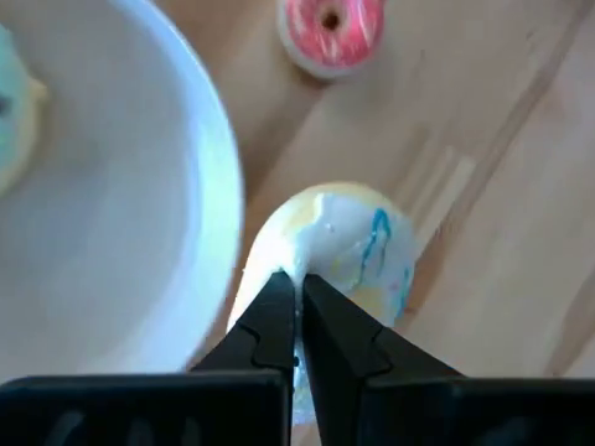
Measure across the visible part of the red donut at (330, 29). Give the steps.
Physical span ≈ 4.5 cm
Edge pixels: (282, 39), (379, 39)
Span in pixels = 379 - 282 = 97 px
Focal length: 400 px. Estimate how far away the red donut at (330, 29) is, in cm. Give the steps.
Depth = focal length * physical span / span in pixels = 400 * 4.5 / 97 = 18.6 cm
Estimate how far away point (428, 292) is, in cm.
21.5
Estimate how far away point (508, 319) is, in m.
0.224
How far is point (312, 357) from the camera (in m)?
0.087
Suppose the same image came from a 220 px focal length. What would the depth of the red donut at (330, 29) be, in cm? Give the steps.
Depth = focal length * physical span / span in pixels = 220 * 4.5 / 97 = 10.2 cm
